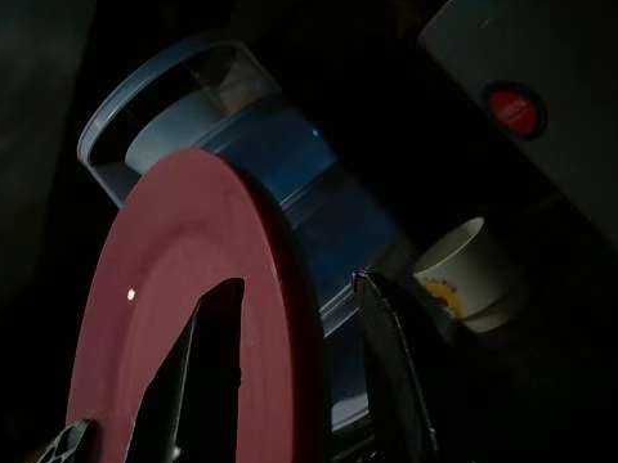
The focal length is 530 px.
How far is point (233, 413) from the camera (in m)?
0.079
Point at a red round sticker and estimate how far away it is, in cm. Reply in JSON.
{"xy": [514, 108], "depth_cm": 33.9}
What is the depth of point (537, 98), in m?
0.328
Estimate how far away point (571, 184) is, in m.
0.335
